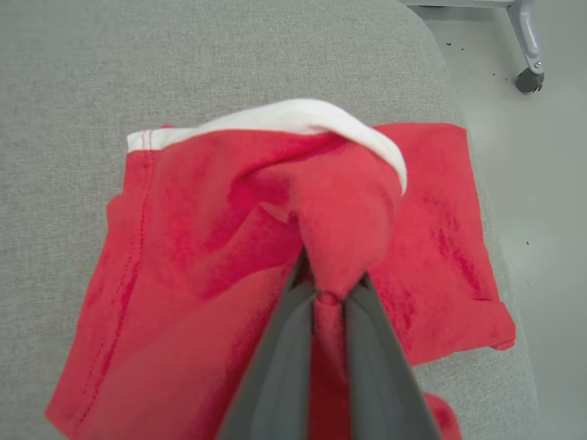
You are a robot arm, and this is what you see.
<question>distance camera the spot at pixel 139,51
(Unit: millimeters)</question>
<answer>227 millimeters</answer>
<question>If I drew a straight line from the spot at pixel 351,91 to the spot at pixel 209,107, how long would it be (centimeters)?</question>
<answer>11.4 centimeters</answer>
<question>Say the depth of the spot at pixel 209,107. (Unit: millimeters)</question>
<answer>223 millimeters</answer>
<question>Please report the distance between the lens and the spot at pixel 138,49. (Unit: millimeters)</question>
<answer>227 millimeters</answer>
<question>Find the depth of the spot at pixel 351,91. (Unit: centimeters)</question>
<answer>24.4 centimeters</answer>
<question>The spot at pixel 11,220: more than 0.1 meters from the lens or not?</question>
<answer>yes</answer>
